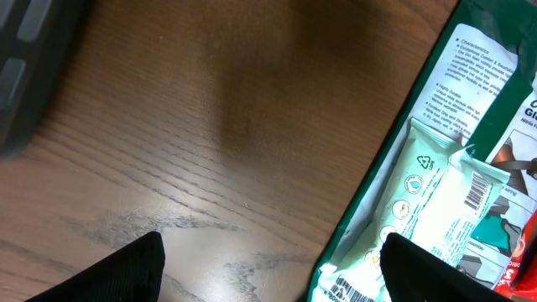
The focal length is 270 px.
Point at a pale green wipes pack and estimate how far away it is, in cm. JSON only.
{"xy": [445, 187], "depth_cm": 18.4}
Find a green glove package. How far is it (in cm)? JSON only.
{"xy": [471, 106], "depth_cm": 19.7}
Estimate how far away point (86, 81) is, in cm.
18.1
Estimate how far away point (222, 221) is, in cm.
20.3
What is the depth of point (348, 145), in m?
0.205
